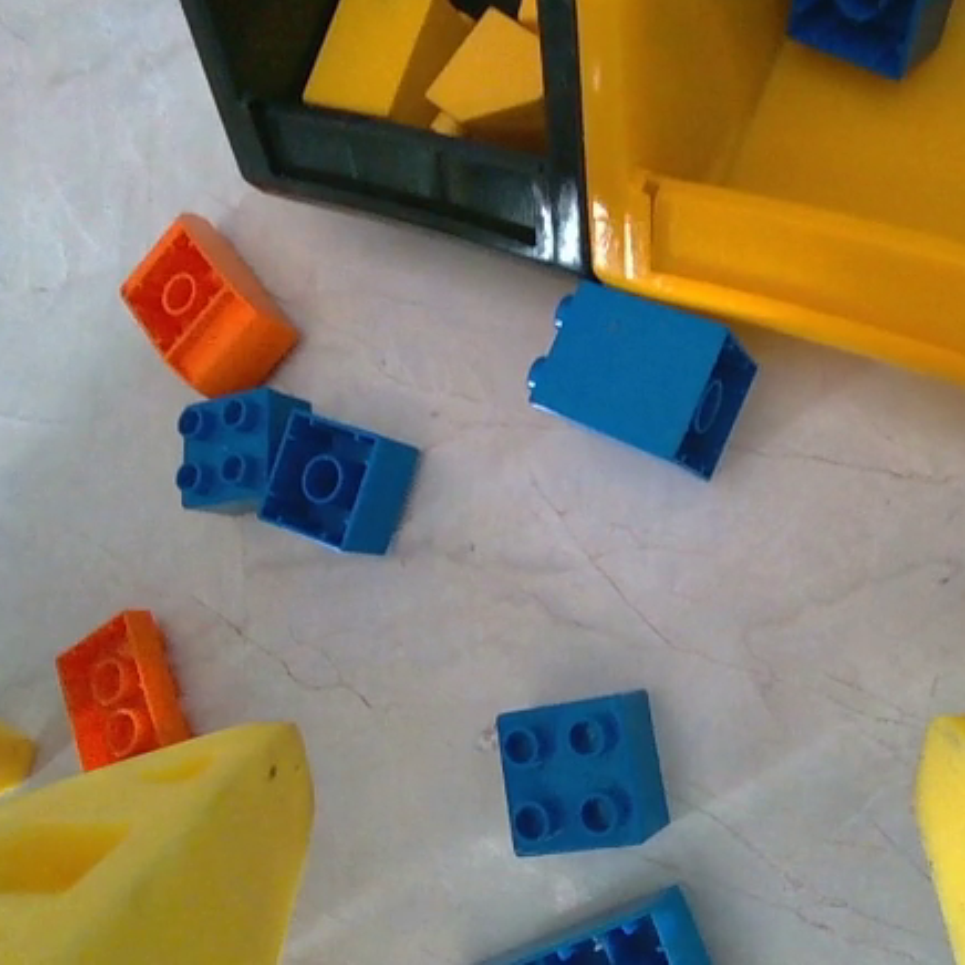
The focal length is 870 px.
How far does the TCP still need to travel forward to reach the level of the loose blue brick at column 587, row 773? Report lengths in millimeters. 71 millimeters.
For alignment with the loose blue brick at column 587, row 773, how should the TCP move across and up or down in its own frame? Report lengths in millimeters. 4 millimeters left, then 78 millimeters down.
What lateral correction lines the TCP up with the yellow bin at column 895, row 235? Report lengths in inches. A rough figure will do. 2 inches right.
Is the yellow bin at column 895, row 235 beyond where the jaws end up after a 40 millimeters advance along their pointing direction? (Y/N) Y.
